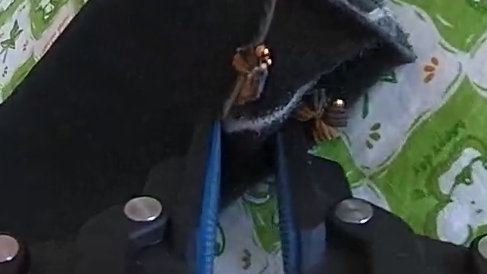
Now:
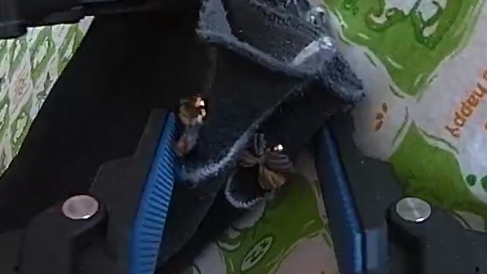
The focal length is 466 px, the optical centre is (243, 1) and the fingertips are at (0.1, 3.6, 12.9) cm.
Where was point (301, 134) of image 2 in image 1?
[358, 89]
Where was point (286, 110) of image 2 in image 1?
[349, 67]
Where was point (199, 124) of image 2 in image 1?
[264, 72]
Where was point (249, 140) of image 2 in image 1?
[309, 94]
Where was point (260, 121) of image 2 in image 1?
[322, 75]
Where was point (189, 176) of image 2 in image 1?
[249, 125]
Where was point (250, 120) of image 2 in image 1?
[315, 74]
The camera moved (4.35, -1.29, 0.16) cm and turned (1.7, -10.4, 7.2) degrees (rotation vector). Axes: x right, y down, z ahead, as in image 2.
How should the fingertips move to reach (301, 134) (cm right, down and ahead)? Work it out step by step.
Same point in image 1: (358, 89)
Lens distortion: small
Corrected for the turn = (358, 89) rotated by (-1.7, 10.4, -7.2) degrees = (466, 88)
Shift in x = 466 - 301 = 165 px
Pixels from centre = 466 - 243 = 223 px
Depth = (focal length × move right - pixels from centre × move ahead) / shift = (466 × 4.35 - 223 × 0.16) / 165 = (2027.1 - 35.68) / 165 = 1991.42 / 165 = 12.1 cm
Right of the camera = (x - centre x) × depth / focal length = (301 - 243) × 12.1 / 466 = 1.5 cm
Down from the camera = (y - centre y) × depth / focal length = (134 - 1) × 12.1 / 466 = 3.5 cm
From the fingertips = (right, down, depth) - fingertips = (1.5, 3.5, 12.1) - (0.1, 3.6, 12.9) = (1.4, -0.1, -0.8) cm
Would closing now pinch that exact spot? yes
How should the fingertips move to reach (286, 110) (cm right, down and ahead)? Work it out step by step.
Same point in image 1: (349, 67)
Lens distortion: small
Corrected for the turn = (349, 67) rotated by (-1.7, 10.4, -7.2) degrees = (452, 65)
Shift in x = 452 - 286 = 166 px
Pixels from centre = 452 - 243 = 209 px
Depth = (focal length × move right - pixels from centre × move ahead) / shift = (466 × 4.35 - 209 × 0.16) / 166 = (2027.1 - 33.44) / 166 = 1993.66 / 166 = 12.0 cm
Right of the camera = (x - centre x) × depth / focal length = (286 - 243) × 12.0 / 466 = 1.1 cm
Down from the camera = (y - centre y) × depth / focal length = (110 - 1) × 12.0 / 466 = 2.8 cm
From the fingertips = (right, down, depth) - fingertips = (1.1, 2.8, 12.0) - (0.1, 3.6, 12.9) = (1.0, -0.8, -0.9) cm
Would closing now pinch that exact spot? yes
